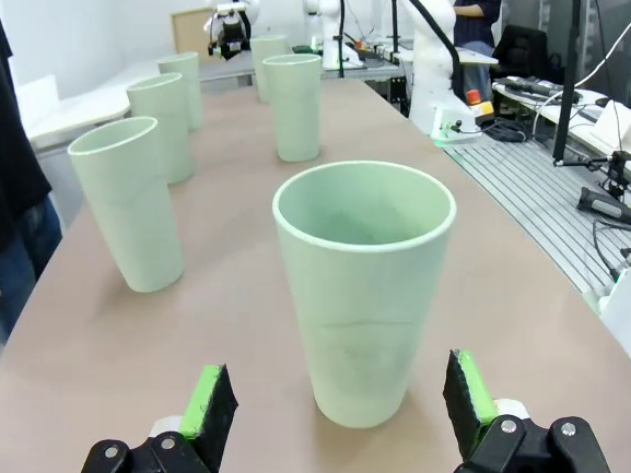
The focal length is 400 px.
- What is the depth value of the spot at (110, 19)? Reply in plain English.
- It's roughly 2.898 metres from the lens.
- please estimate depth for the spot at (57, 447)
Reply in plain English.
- 0.231 metres from the camera.
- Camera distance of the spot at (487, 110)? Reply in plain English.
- 1.122 metres, roughly.
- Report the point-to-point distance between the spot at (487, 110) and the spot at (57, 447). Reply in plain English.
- The distance is about 1.284 metres.
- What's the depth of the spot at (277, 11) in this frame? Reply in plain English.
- The spot at (277, 11) sits about 3.212 metres away.
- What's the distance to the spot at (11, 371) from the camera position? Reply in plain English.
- Roughly 0.289 metres.
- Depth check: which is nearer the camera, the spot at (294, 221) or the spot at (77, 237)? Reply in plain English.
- The spot at (294, 221), I think.
